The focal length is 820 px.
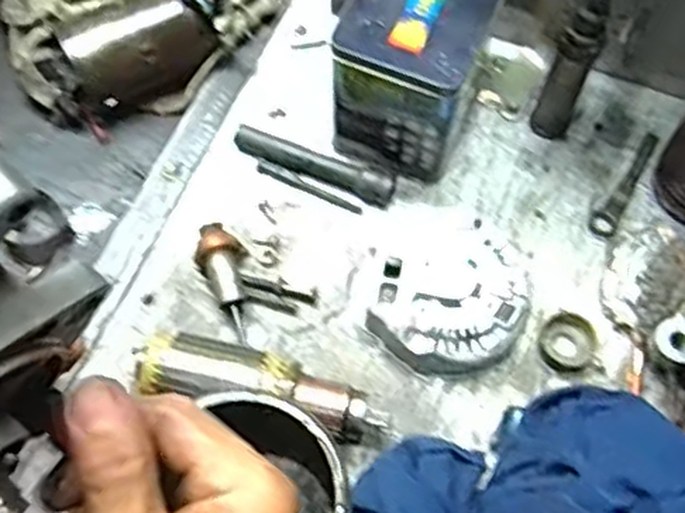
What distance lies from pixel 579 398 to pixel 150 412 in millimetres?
322

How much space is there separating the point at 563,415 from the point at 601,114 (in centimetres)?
26.6

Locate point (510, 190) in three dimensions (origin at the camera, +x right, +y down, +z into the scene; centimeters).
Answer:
(12.9, -5.0, 62.2)

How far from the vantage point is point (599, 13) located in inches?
21.11

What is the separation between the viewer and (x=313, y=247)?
598 mm

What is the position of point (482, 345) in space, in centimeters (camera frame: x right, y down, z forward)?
(9.4, 5.9, 54.4)

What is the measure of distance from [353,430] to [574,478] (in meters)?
0.14

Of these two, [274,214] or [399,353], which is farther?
[274,214]

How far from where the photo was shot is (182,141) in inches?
25.37

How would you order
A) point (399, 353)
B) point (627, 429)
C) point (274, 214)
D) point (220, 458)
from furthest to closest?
point (274, 214) → point (399, 353) → point (627, 429) → point (220, 458)

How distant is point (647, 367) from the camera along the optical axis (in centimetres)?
56.1

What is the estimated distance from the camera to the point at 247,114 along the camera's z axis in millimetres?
649

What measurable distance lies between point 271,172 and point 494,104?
19.0 cm

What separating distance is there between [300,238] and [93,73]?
0.21m

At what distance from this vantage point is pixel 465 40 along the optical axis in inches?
20.94

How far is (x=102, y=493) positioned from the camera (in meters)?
0.26

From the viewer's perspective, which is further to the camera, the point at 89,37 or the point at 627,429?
the point at 89,37

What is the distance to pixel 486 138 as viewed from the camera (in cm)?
63.9

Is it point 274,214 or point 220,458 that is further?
point 274,214

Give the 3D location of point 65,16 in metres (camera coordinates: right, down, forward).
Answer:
(-0.218, -0.190, 0.649)

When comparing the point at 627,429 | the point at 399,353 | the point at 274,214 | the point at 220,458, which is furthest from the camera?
the point at 274,214

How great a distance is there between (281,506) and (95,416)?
0.221ft

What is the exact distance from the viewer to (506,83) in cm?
67.6
